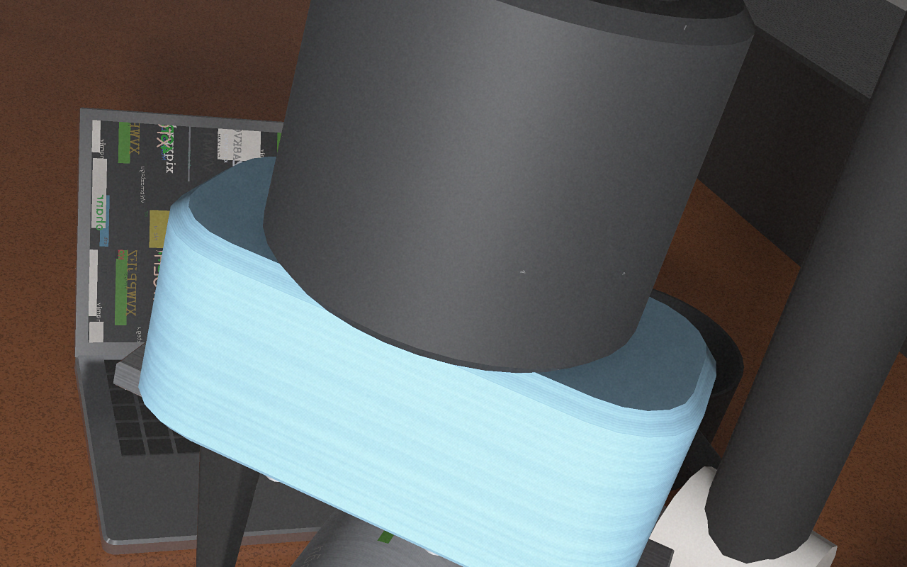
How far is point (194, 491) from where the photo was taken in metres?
0.815

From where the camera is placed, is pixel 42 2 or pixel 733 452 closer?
pixel 733 452

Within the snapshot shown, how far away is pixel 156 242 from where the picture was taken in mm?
932

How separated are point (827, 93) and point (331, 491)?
1.221 m

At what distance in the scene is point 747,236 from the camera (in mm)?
1422

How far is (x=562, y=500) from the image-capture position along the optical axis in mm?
209

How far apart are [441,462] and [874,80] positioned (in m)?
5.049

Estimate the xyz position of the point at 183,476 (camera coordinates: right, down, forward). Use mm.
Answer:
(-183, 131, 825)

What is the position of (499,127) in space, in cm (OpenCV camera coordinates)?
(0.7, -2.3, 17.8)

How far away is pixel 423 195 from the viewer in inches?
7.27

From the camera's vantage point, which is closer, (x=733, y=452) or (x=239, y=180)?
(x=239, y=180)

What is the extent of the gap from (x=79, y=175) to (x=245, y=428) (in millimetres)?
732

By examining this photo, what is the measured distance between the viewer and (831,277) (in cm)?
51.0

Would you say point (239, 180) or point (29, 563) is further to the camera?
point (29, 563)

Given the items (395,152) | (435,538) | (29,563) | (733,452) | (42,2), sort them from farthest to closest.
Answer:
(42,2) > (29,563) > (733,452) > (435,538) > (395,152)

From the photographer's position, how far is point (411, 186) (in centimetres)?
18.5

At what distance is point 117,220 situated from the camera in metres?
0.920

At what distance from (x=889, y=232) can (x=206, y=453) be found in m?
0.329

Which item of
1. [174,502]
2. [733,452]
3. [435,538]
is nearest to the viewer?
[435,538]

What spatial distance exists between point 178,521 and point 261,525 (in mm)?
54

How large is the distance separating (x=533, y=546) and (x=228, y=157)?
30.55 inches

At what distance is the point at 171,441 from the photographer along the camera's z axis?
0.852 metres

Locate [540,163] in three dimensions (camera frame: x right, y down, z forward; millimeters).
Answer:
(13, -18, 180)
